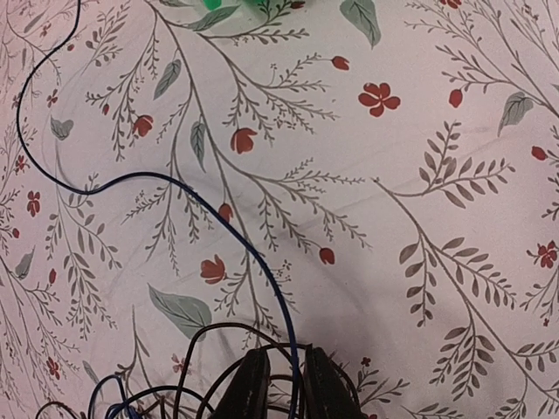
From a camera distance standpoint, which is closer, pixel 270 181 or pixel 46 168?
pixel 270 181

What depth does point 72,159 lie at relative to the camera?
0.450 ft

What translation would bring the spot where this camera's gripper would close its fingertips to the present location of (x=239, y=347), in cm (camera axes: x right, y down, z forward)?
(-1.9, 0.7, 2.2)

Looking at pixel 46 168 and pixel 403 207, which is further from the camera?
pixel 46 168

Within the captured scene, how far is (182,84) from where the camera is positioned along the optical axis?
13.0cm

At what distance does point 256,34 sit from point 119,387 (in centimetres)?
19.4

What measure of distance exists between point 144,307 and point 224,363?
45mm

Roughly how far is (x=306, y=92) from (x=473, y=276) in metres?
0.106

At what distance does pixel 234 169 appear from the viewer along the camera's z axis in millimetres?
122

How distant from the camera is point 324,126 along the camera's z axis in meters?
0.118

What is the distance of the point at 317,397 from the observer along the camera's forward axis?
64mm

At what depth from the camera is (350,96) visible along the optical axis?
0.118 metres

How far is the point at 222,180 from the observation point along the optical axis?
4.82 inches

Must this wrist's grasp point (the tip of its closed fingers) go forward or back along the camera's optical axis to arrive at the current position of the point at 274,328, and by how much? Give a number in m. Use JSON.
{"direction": "forward", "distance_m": 0.021}

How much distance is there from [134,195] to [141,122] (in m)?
0.036

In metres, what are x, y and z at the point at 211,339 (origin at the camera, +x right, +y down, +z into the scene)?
(-0.030, 0.057, 0.118)

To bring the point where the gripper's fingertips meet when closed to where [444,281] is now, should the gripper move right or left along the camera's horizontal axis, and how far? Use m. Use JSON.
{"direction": "right", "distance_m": 0.065}

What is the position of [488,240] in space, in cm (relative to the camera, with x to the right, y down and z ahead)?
(8.8, 1.4, 10.4)

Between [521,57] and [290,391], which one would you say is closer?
[290,391]

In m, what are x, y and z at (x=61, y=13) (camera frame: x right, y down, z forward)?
(-0.174, -0.154, 0.156)

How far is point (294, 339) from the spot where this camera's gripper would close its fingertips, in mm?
17

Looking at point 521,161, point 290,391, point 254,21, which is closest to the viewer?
point 290,391

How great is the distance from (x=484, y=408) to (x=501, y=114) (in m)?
0.139

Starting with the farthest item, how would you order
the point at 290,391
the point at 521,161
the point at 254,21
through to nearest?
the point at 254,21 > the point at 521,161 > the point at 290,391

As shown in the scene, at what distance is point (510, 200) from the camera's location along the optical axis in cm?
10.4

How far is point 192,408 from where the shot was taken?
4.57 inches
